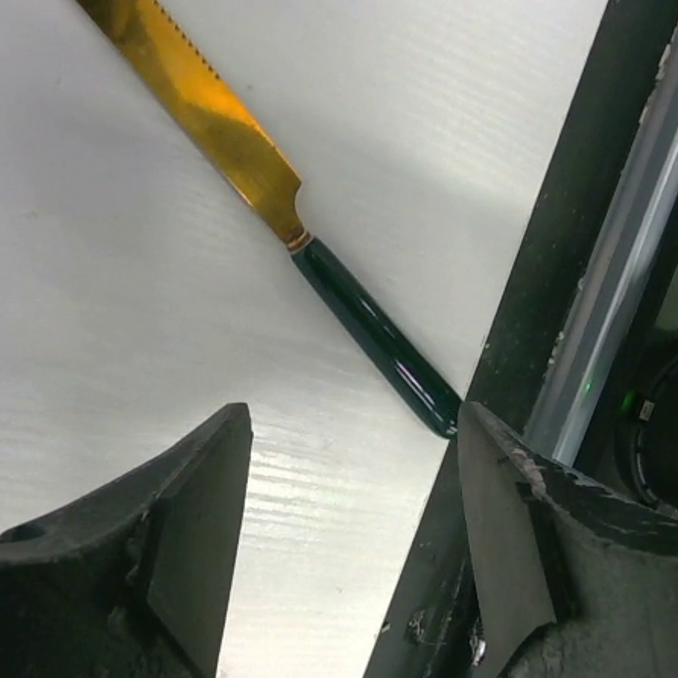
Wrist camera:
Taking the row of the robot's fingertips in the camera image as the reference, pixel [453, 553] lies below it.
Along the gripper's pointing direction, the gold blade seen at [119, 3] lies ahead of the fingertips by 0.070m.
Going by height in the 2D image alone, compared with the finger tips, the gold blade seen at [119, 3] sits higher.
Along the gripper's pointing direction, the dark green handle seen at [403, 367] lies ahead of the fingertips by 0.028m.
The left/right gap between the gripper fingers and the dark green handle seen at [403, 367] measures 0.016m to the right.
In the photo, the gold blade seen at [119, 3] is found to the left of the gripper.
